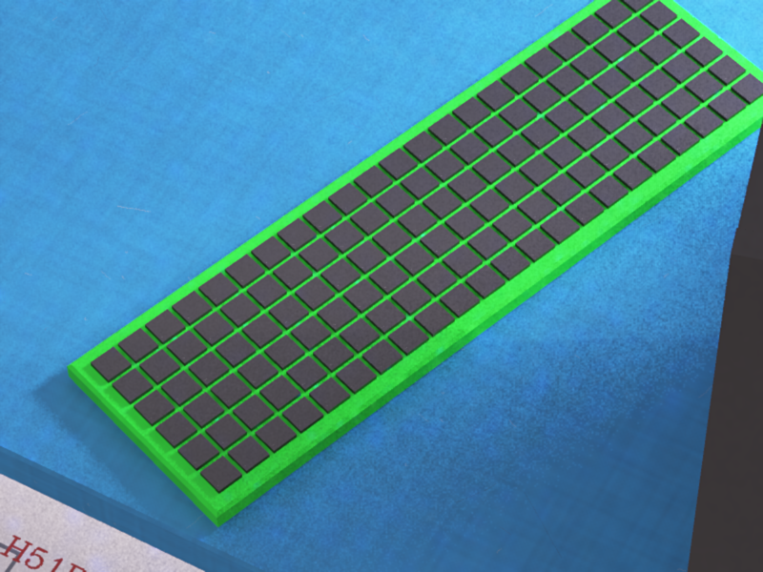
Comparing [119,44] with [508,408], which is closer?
[508,408]

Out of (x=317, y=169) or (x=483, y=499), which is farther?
(x=317, y=169)

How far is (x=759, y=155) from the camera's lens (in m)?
1.155

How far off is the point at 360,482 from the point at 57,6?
0.389m

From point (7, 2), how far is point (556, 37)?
335 mm

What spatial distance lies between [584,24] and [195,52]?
233 mm

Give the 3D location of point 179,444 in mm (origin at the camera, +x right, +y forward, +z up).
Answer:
(-108, 1570, -85)

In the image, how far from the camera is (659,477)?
1570 mm

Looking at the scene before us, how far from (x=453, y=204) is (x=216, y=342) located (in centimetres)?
16.1

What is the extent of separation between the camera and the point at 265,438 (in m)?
1.568

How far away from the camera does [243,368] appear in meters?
1.595

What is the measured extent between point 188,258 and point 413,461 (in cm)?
18.7

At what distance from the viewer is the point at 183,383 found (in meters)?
1.590

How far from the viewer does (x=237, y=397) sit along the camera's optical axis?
158.4cm

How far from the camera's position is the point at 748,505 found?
1.265 m

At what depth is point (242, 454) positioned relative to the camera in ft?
5.126

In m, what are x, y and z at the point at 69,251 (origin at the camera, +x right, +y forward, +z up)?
(-0.178, 1.665, 0.020)

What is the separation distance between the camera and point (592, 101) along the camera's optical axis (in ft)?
5.582

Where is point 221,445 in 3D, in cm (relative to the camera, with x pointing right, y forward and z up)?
(-8.5, 156.6, -8.5)

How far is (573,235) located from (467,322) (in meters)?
0.085
